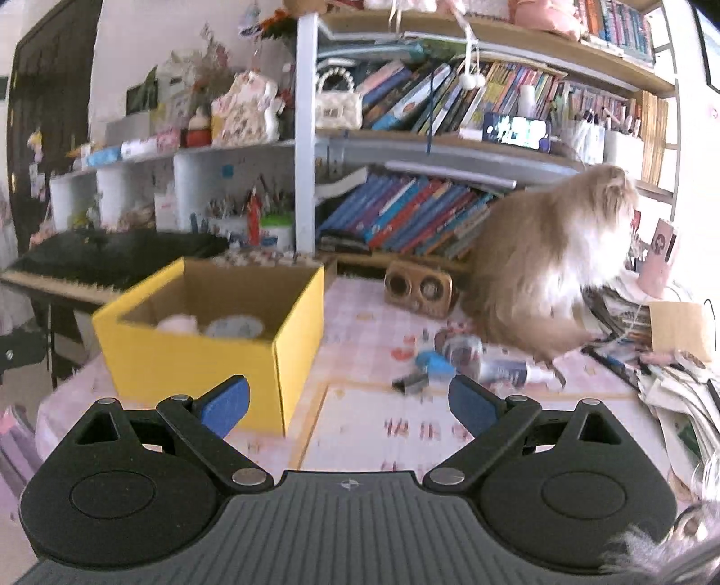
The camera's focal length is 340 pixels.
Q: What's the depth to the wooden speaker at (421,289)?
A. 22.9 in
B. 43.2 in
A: A
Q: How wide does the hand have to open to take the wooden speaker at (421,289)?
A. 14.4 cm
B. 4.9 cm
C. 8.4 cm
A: C
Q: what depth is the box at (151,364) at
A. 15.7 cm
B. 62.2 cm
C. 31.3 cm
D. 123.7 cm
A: C
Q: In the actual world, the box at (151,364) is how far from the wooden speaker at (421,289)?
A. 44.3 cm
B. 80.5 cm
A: A
